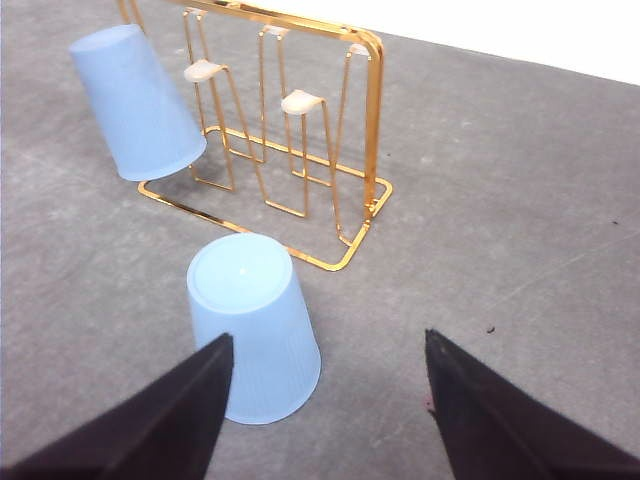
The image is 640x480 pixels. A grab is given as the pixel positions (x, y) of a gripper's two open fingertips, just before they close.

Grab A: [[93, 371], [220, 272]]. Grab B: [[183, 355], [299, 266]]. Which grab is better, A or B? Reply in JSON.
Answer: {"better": "B", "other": "finger_hits_object"}

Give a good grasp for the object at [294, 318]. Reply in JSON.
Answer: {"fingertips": [[174, 333], [318, 294]]}

